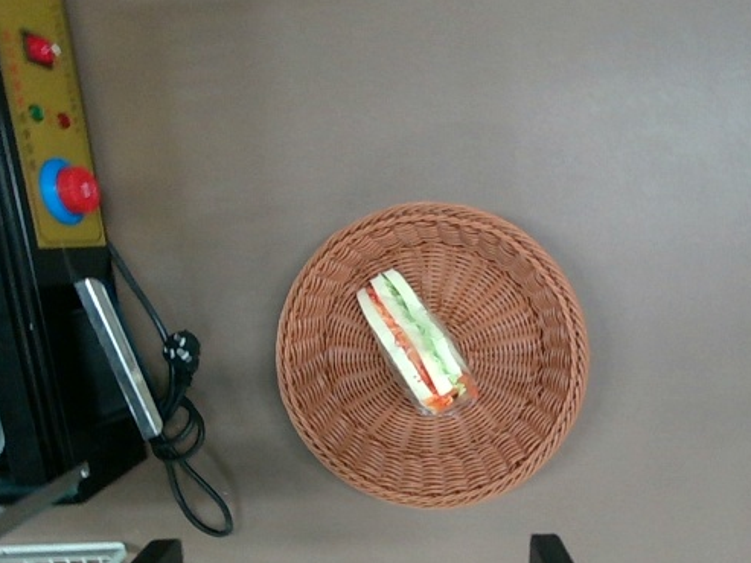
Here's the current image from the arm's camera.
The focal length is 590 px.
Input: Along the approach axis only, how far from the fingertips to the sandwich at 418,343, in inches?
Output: 14.0 inches
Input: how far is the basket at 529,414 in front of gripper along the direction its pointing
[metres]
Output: 0.417 metres
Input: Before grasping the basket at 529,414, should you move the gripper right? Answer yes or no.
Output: Yes
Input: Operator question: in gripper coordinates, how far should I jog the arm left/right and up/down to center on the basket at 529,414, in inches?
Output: 4.3 inches right, then 3.4 inches down
